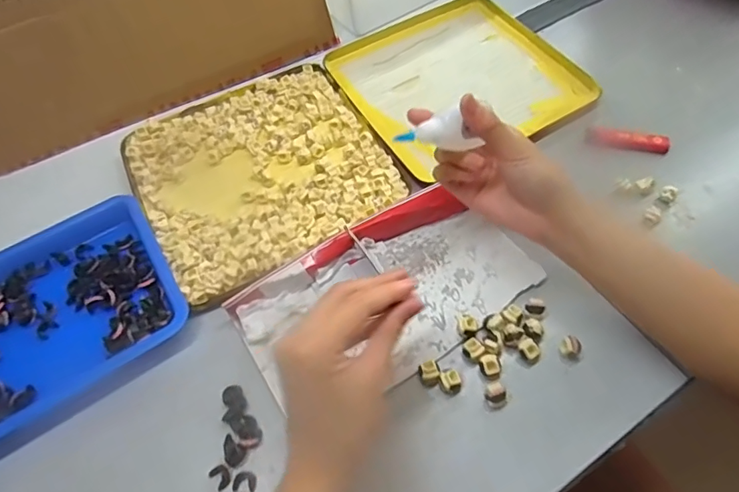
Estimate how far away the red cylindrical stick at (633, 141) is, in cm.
51.0
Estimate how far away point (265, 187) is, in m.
0.497
